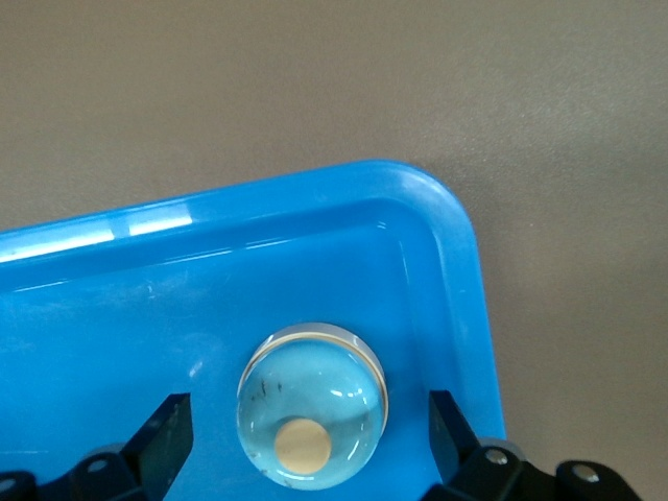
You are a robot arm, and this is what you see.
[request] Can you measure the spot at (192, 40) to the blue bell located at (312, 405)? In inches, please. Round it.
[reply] About 6in.
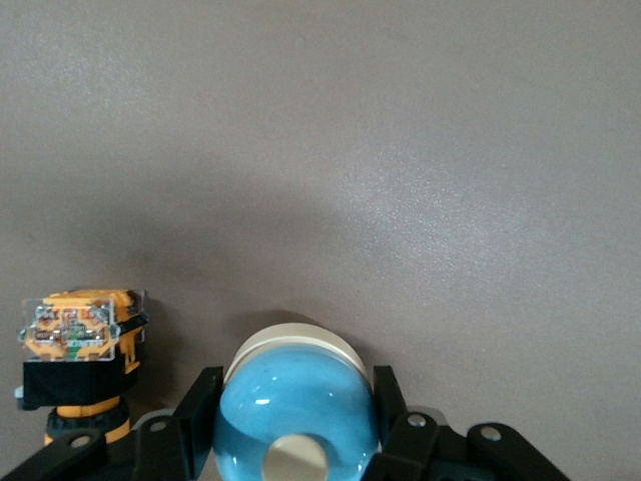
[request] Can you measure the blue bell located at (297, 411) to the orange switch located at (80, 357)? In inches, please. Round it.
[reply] About 3in.
